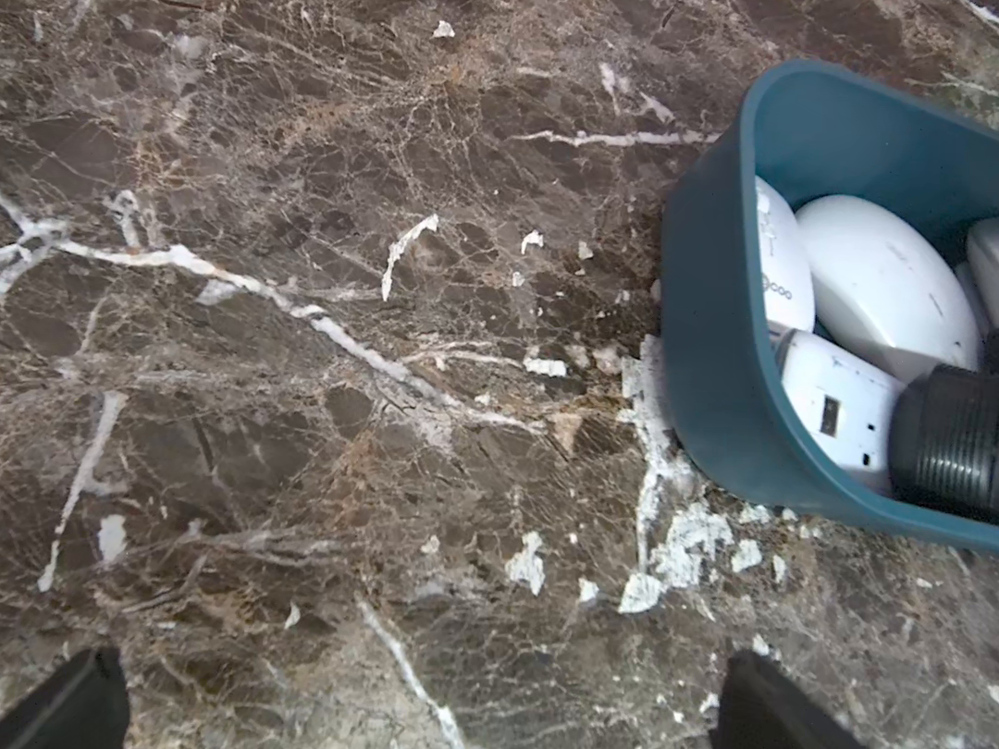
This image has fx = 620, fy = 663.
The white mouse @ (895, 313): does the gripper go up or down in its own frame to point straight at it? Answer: You'd move down.
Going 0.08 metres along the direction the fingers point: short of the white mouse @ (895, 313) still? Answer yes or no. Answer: Yes
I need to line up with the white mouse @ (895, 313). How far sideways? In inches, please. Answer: My estimate is 7.9 inches right.
